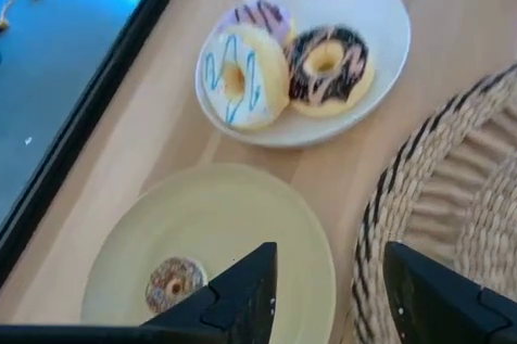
For the arm to point straight at the small sprinkled donut located at (175,285), its up/down shift in the gripper's own frame is 0.091 m down.
From the hand's current position, the pale yellow plate located at (211,233) is to the left.
Centering the tool tip on the small sprinkled donut located at (175,285) calls for a sideways translation of 0.094 m to the left.
Projected onto the approach axis, the distance from the fingertips to the small sprinkled donut located at (175,285) comes to 0.121 m.
For the fingertips to be even with the pale yellow plate located at (211,233), the arm must advance 0.156 m.
